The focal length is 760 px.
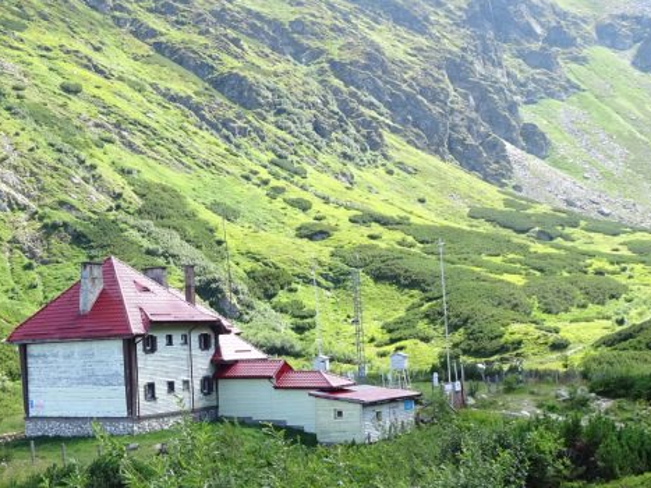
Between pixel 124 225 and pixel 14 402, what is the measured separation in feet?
118

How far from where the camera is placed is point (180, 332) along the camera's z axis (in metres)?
34.1

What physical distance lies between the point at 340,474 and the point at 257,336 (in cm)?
5373

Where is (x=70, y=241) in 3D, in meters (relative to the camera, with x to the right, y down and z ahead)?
(-22.62, -0.19, 64.89)

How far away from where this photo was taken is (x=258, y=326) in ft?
211

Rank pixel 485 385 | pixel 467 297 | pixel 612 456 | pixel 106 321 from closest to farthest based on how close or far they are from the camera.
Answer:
1. pixel 612 456
2. pixel 106 321
3. pixel 485 385
4. pixel 467 297

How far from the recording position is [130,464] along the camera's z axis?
21.9 feet

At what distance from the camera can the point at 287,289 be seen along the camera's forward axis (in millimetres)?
76433

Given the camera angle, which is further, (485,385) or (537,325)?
(537,325)

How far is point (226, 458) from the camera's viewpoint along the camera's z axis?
8597 mm

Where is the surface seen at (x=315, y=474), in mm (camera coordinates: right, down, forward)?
(-127, 2493, 8196)

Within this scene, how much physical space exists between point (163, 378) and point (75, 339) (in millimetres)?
4335

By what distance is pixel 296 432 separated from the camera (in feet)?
111

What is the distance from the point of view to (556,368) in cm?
5141

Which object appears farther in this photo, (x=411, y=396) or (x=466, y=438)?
(x=411, y=396)

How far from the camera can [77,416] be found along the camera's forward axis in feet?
102

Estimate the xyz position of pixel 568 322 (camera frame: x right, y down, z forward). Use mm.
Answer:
(21729, 7520, 75638)

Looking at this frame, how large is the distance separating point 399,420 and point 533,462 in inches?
499

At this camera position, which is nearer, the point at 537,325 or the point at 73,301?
the point at 73,301

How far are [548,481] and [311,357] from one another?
133 ft

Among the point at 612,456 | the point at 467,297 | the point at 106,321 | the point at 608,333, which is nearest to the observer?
the point at 612,456

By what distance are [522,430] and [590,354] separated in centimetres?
3109

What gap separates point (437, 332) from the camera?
70421 millimetres
